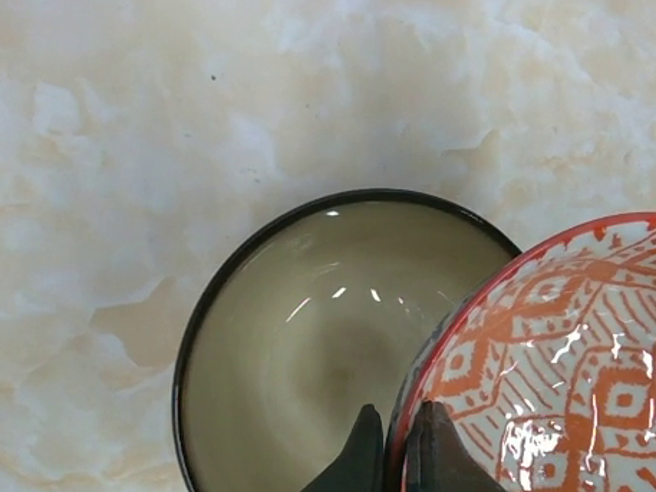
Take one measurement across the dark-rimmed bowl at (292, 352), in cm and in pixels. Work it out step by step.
True size ≈ 10.9 cm
Edges: (187, 486), (423, 193)
Size in pixels = √((423 - 187)² + (486 - 193)²) = 376 px
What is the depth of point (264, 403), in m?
0.233
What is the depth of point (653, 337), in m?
0.163
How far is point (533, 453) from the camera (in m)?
0.165
